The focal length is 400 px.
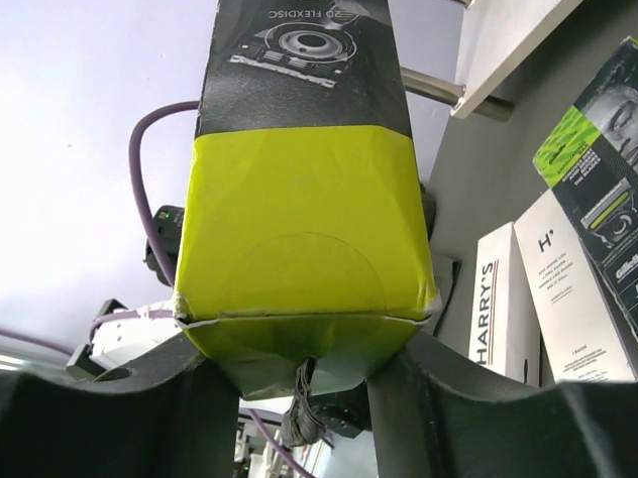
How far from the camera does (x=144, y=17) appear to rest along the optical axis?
0.683 metres

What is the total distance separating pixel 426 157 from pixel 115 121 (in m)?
0.573

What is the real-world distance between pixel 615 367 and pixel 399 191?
224 millimetres

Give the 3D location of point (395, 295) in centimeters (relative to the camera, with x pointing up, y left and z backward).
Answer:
(-1.0, -1.4, -7.3)

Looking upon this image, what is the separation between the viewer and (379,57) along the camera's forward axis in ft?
0.326

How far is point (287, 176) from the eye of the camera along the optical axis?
0.081 meters

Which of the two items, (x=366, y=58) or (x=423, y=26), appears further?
(x=423, y=26)

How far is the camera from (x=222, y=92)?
0.093m

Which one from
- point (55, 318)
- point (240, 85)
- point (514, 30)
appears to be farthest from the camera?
point (55, 318)

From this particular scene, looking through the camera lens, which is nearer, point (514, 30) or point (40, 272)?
point (514, 30)

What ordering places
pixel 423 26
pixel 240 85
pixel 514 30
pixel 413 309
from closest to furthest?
pixel 413 309 < pixel 240 85 < pixel 514 30 < pixel 423 26

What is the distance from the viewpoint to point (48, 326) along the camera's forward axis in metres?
0.782

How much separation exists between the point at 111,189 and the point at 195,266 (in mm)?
763

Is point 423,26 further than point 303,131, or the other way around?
point 423,26

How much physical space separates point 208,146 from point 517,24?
0.413 meters

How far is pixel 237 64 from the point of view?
98 mm

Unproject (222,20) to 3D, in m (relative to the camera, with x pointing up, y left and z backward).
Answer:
(0.060, 0.026, -0.107)

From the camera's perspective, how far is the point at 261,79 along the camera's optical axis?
0.095 metres

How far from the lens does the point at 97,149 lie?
72.0cm

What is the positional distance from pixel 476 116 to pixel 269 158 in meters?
0.564

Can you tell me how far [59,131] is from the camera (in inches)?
27.95

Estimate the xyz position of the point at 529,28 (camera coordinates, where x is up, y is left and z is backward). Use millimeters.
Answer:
(192, -192, -358)

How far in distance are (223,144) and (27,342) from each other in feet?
3.039
